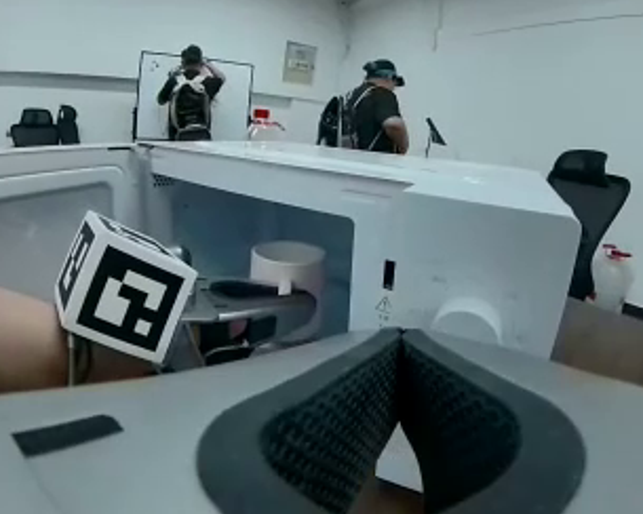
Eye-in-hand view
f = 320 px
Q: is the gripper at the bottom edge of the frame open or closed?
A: Closed, fingertips touching
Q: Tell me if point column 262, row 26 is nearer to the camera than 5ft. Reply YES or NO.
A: NO
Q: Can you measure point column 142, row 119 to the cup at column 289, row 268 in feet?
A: About 11ft
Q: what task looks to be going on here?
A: A second gripper seems to be putting a white mug into a microwave or taking it out.
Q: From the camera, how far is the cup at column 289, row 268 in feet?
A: About 1ft
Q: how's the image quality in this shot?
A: Evenly lit but a bit soft and low-res
